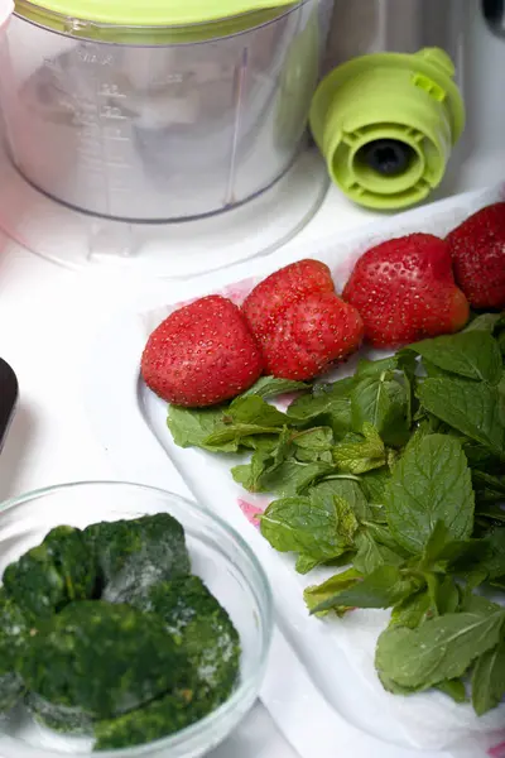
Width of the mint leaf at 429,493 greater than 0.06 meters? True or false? False.
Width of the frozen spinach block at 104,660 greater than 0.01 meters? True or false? True.
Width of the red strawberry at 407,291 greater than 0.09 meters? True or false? False.
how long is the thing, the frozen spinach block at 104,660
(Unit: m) 0.047 meters.
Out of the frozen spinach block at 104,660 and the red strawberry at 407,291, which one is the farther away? The red strawberry.
